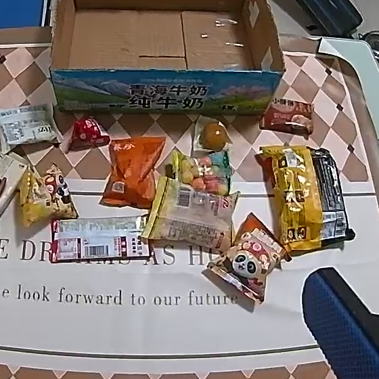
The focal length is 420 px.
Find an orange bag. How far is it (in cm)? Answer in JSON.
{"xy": [133, 171], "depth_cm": 53.3}
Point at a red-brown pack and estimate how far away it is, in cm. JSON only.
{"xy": [287, 117], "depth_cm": 59.4}
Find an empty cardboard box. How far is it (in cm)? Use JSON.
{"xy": [169, 28], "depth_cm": 69.5}
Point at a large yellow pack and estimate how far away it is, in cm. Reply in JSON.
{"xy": [298, 197], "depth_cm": 50.7}
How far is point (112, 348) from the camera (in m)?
0.446
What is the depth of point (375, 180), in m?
0.554
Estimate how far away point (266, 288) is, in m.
0.480
